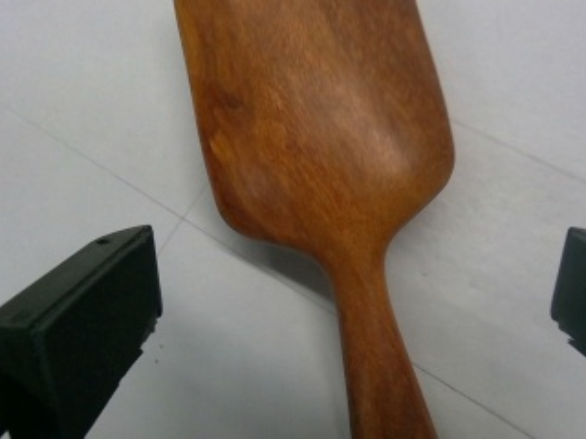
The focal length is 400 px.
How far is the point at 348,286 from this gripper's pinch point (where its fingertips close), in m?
0.017

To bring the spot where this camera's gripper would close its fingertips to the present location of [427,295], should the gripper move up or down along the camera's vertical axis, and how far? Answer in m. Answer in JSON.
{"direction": "down", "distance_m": 0.022}

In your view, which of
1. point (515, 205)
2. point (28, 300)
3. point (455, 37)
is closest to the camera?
point (28, 300)

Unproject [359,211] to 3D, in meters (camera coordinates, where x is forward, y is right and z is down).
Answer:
(0.120, 0.020, -0.003)

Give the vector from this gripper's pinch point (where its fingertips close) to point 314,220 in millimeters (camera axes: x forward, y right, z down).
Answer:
(11, -9, -6)

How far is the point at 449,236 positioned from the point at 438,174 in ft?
0.127

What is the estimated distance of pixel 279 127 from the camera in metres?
0.126

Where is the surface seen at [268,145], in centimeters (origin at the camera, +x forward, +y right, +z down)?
(12.6, -0.8, -2.3)

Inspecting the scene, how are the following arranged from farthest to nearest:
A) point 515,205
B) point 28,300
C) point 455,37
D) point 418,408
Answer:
point 455,37
point 515,205
point 418,408
point 28,300

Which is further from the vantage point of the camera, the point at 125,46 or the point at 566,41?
the point at 125,46

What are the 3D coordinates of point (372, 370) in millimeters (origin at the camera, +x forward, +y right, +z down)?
(117, 24, 45)

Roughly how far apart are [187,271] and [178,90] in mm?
84

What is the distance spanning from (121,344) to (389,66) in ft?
0.350

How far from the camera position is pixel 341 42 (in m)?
0.127

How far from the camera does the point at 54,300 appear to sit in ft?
0.207

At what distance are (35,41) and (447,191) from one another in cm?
21.3

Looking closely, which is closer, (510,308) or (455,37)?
(510,308)

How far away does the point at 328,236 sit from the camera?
122mm

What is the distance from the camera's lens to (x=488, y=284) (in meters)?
0.142

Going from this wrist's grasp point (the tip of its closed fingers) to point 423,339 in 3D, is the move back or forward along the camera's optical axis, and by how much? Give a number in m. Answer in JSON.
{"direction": "forward", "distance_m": 0.030}

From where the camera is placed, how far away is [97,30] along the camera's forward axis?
20.3 centimetres

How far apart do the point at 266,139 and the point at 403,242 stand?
6.6 cm

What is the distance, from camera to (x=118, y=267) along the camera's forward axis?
3.03 inches

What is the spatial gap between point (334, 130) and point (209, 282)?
79 mm

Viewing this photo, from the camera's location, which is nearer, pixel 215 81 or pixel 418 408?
pixel 418 408

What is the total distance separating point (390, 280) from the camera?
0.149 meters

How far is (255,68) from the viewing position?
0.425 feet
